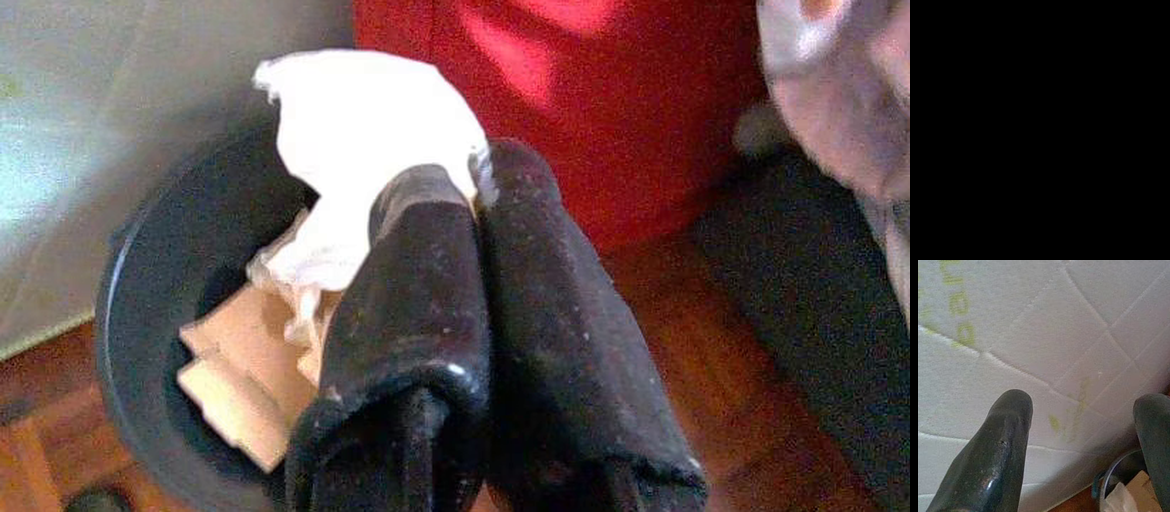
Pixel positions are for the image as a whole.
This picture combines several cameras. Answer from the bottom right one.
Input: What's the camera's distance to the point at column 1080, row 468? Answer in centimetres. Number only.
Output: 60.9
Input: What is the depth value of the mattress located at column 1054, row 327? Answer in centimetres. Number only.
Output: 23.8
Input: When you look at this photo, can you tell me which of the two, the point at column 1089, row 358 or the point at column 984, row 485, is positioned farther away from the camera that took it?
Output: point at column 1089, row 358
